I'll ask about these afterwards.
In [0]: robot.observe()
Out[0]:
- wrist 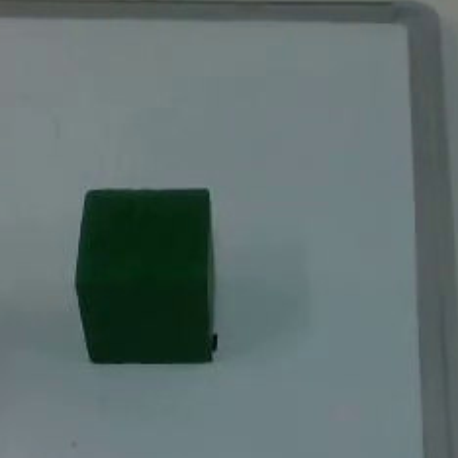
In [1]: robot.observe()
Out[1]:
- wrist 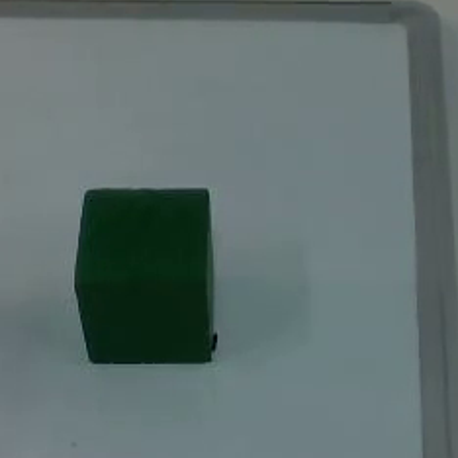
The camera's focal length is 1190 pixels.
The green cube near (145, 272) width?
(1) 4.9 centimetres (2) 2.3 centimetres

(1)

